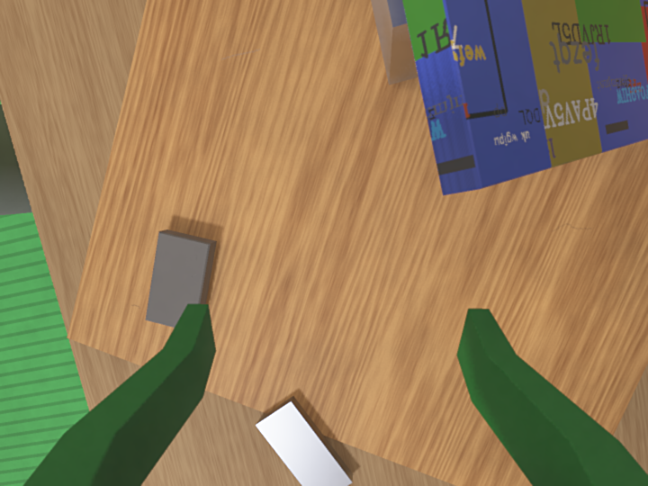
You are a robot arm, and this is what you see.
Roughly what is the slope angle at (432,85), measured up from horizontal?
47°.

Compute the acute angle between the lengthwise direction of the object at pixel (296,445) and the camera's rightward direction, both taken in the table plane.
53°.

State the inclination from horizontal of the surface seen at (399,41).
90°.

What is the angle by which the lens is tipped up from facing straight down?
11°.

